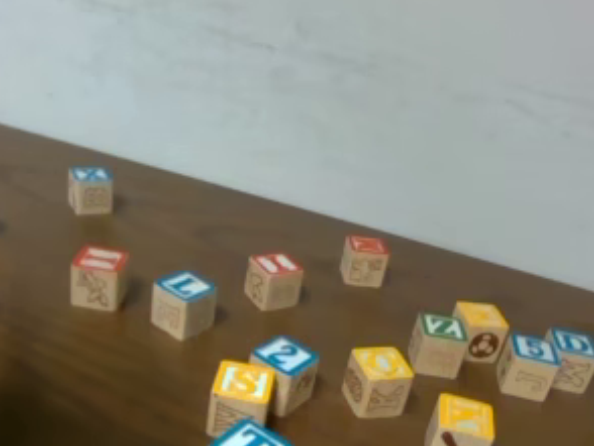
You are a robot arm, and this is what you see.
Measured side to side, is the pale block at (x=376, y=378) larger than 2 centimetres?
Yes.
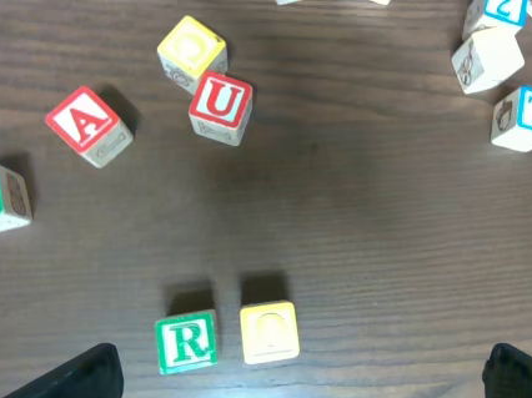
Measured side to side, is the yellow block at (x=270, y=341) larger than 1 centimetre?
Yes.
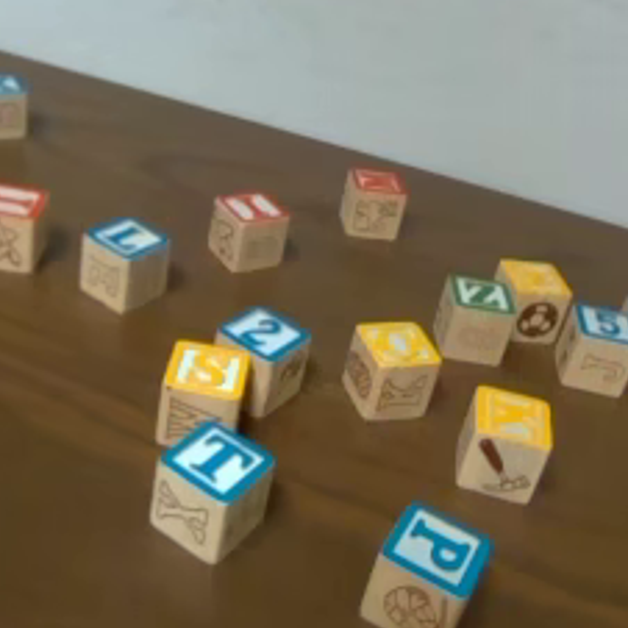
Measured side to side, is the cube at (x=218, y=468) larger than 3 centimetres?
Yes.
